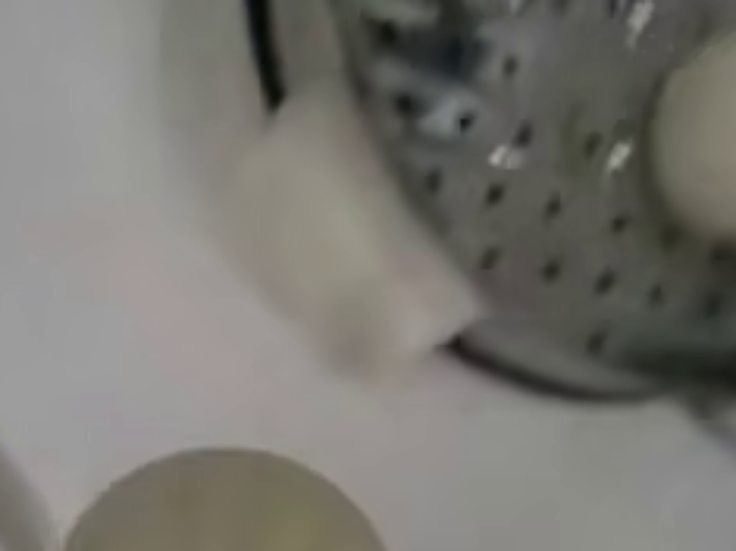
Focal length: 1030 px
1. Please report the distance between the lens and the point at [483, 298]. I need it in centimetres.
32.2 centimetres.
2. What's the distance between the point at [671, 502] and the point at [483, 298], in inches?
Roughly 13.2 inches.
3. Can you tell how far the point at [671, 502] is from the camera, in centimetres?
60.5 centimetres, roughly.
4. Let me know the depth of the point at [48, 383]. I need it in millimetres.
Estimated at 458 millimetres.
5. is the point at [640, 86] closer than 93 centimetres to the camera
Yes.
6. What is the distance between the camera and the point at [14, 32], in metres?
I'd estimate 0.461 metres.
